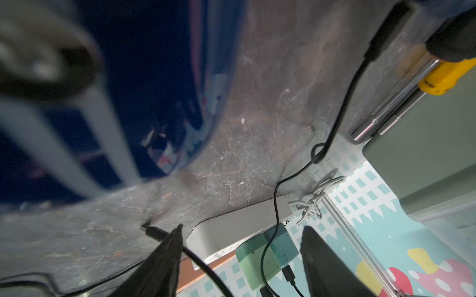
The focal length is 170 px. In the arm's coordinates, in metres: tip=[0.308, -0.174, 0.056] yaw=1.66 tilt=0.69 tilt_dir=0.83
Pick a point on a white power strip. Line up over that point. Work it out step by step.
White power strip: pixel (220, 233)
Where the gripper would land: (212, 177)
Offset right in the picture ~ -0.011 m, after correcting for the viewing angle (in raw pixels, the point is right of the landing spot)
Offset up in the picture ~ -0.085 m
Picture right, in the arm's axes = (cos(yaw), sin(yaw)) = (cos(1.66), sin(1.66)) = (-0.089, 0.996)
Picture up, in the arm's axes = (-sin(yaw), cos(yaw)) = (-0.996, -0.089)
Move = offset right * picture right + offset up * picture up = -0.011 * (-0.089, 0.996) + (-0.085) * (-0.996, -0.089) = (0.086, -0.003) m
Target = tip + move = (0.308, -0.174) + (0.086, -0.003) = (0.394, -0.177) m
Distance to move = sqrt(0.086**2 + (-0.003)**2) = 0.086 m
Lined up before moving (within 0.02 m)? 0.086 >= 0.02, so no
